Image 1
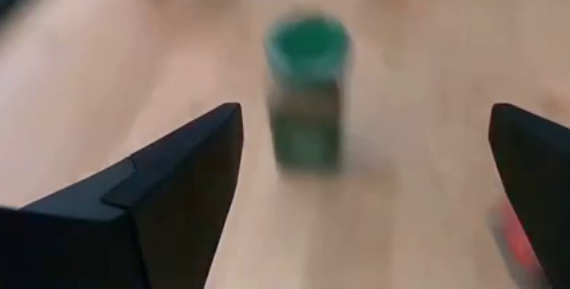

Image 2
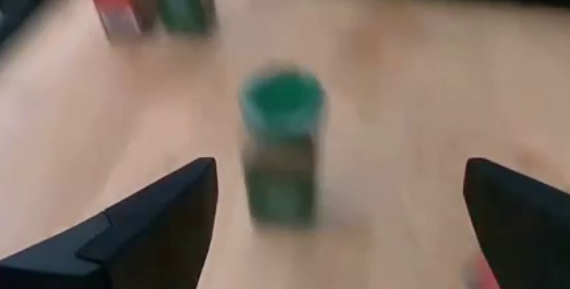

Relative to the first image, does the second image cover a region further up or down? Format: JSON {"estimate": "up"}
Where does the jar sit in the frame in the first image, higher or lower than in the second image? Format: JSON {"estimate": "higher"}
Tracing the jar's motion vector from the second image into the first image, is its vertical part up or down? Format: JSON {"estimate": "up"}
